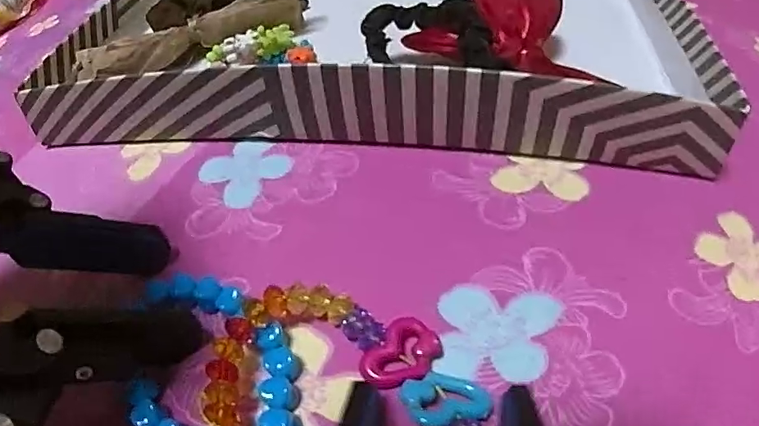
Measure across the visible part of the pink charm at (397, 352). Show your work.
True span ≈ 1.4 cm
Edge pixels: (383, 340), (422, 376)
Span in the image = √((422 - 383)² + (376 - 340)²) = 53 px
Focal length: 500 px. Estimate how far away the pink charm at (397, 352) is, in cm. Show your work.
Distance = focal length × true span / span in the image = 500 × 1.4 / 53 = 13.2 cm
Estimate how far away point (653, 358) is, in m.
0.137
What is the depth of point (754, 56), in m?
0.261
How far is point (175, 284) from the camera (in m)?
0.142
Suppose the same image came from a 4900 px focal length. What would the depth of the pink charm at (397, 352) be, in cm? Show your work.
Distance = focal length × true span / span in the image = 4900 × 1.4 / 53 = 129.4 cm
